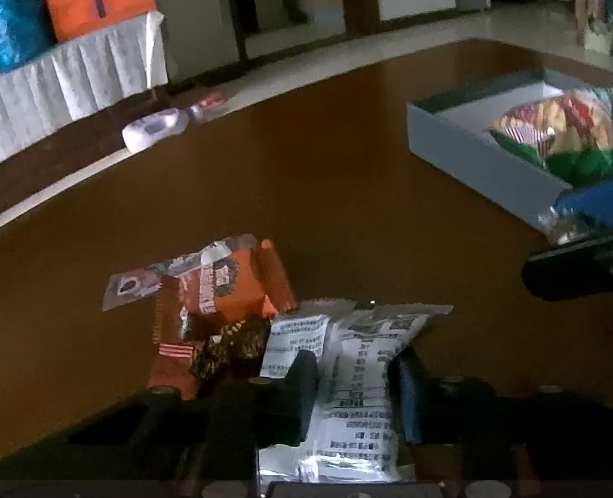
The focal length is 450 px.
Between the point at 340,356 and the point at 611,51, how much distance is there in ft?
9.78

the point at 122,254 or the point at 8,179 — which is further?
the point at 8,179

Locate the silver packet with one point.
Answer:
[349,381]

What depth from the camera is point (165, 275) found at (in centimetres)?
24.7

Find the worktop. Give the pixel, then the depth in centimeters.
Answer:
[407, 214], 27.3 centimeters

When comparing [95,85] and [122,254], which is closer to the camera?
[122,254]

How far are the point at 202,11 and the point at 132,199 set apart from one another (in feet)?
6.69

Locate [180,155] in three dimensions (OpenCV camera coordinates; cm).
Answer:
(-11.7, -8.5, 39.5)

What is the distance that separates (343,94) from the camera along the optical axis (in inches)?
17.78

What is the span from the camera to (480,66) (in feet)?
1.63

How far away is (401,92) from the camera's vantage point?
0.44m

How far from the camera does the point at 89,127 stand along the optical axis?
62.66 inches

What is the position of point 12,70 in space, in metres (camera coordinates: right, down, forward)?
(-1.105, -0.646, 1.289)

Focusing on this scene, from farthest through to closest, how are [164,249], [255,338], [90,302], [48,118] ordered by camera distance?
1. [48,118]
2. [164,249]
3. [90,302]
4. [255,338]

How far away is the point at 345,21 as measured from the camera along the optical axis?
9.343ft

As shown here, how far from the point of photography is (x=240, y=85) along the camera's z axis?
6.948ft

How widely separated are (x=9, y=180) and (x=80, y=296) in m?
1.63

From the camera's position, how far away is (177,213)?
0.32 m

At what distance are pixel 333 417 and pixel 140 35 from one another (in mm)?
1751
